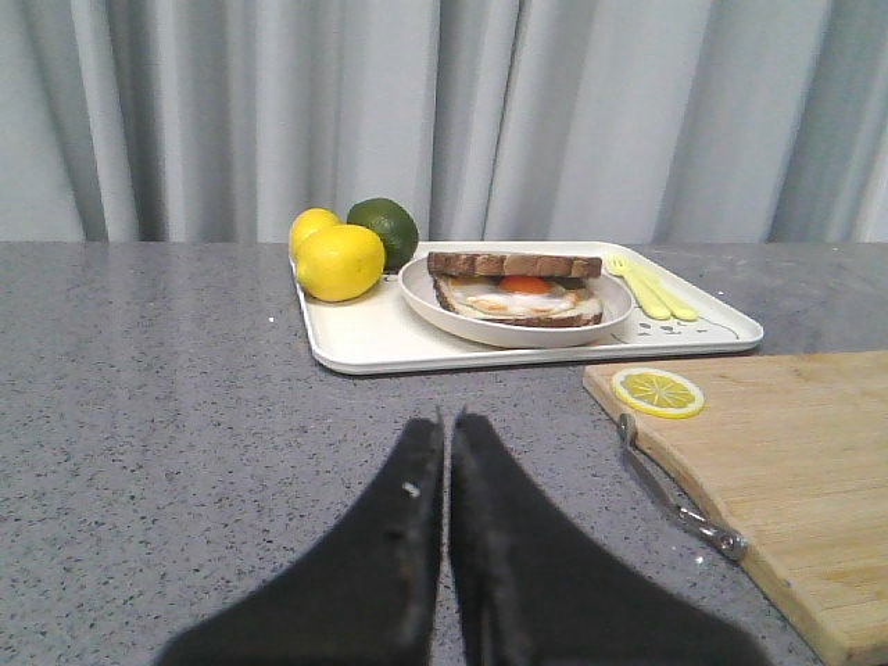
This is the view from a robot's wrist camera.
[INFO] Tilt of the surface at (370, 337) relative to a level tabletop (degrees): 1°
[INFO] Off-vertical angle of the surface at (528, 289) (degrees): 67°
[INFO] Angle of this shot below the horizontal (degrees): 25°
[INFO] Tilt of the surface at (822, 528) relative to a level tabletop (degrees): 3°
